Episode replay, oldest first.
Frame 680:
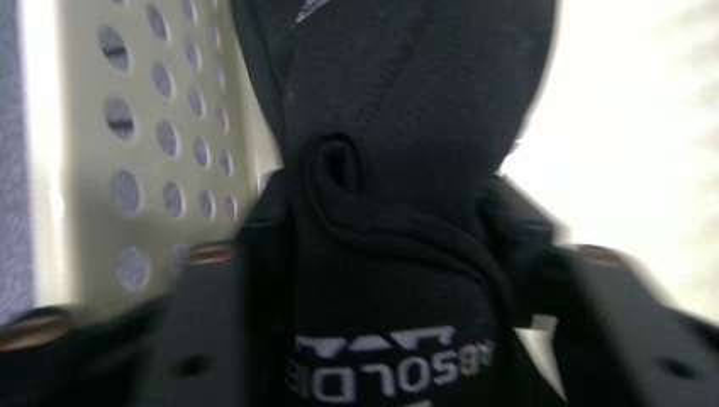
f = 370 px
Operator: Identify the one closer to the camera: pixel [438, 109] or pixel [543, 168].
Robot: pixel [438, 109]
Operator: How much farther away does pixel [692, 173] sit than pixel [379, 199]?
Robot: 51 millimetres
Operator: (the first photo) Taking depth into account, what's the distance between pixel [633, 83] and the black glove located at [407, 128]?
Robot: 105 millimetres
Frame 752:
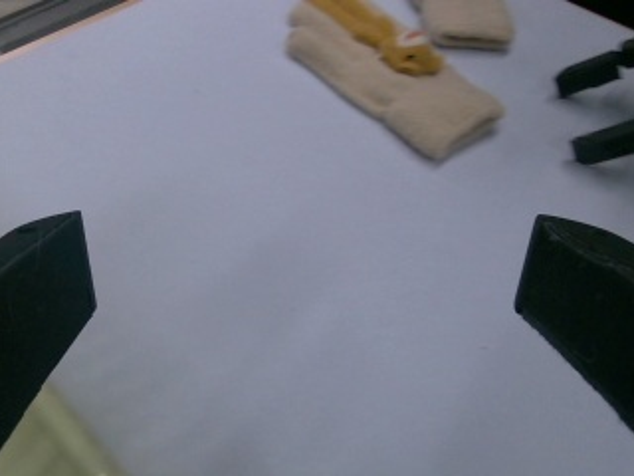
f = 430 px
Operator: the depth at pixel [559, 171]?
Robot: 324 millimetres
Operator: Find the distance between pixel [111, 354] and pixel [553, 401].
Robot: 230 millimetres
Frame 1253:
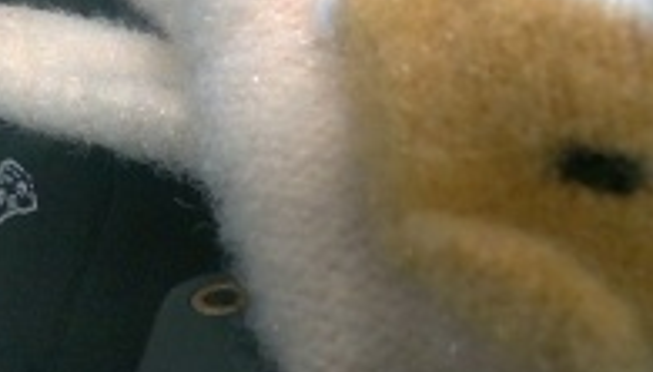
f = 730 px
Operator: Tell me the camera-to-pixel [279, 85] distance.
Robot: 72 millimetres
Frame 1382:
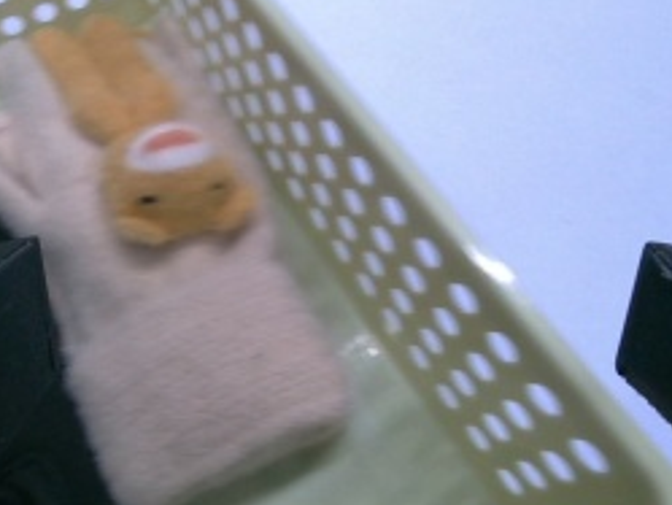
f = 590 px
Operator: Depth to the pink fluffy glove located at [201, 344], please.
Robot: 163 millimetres
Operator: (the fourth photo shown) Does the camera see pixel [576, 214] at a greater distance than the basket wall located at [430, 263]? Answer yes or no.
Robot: yes
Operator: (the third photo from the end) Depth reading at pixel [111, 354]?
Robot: 213 millimetres
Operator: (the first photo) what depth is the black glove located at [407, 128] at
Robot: 76 millimetres
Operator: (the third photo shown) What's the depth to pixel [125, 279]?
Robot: 141 millimetres
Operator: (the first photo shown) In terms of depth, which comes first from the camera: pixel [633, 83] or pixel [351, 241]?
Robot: pixel [351, 241]
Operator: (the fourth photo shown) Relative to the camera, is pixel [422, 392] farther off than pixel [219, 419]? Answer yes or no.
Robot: yes
